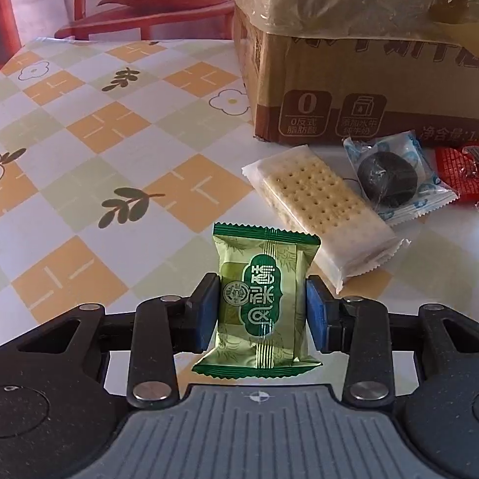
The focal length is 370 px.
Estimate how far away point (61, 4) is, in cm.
48.3
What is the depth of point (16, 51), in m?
0.469
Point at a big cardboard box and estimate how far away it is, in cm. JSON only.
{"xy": [312, 89], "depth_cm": 25.0}
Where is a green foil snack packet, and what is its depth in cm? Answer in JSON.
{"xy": [260, 336], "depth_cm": 13.0}
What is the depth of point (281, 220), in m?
0.237
